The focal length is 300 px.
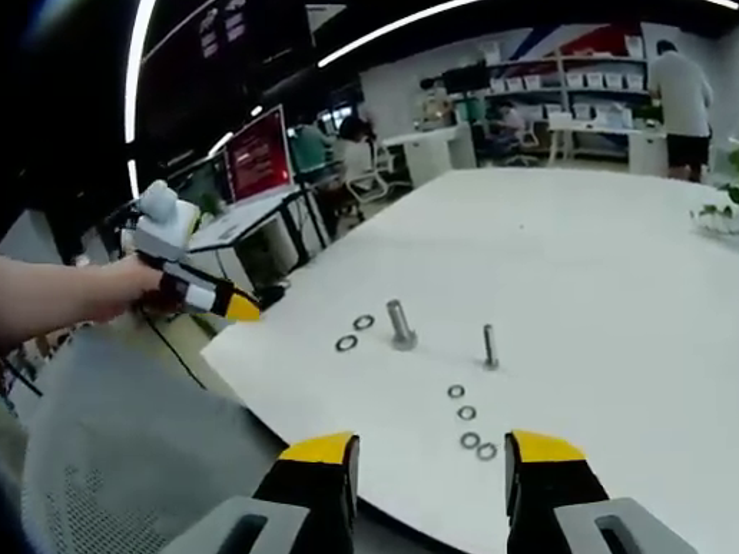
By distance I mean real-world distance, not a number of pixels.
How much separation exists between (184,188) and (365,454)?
19.406 feet

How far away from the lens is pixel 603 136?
125.83 inches

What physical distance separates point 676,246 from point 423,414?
566 mm

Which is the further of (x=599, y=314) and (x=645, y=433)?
(x=599, y=314)

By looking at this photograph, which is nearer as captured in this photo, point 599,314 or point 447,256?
point 599,314

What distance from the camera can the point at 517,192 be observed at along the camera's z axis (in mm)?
789

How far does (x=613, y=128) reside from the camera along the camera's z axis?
6.148ft

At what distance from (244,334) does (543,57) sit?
5478 millimetres

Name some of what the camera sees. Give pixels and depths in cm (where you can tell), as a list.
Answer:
- mesh chair [125, 488]
- thick stud [400, 322]: 37.7 cm

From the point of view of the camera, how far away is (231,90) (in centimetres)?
396.1

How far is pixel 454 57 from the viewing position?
13.826 feet

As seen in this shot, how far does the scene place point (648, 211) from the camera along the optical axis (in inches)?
19.25

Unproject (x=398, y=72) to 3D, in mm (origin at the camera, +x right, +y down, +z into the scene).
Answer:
(370, -3819, 4699)

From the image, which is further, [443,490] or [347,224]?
[347,224]

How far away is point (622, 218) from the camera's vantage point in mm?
498

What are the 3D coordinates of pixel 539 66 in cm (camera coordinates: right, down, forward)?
(252.1, -354.2, 347.6)

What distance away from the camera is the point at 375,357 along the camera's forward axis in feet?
1.29

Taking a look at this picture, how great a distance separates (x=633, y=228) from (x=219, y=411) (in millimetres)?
839
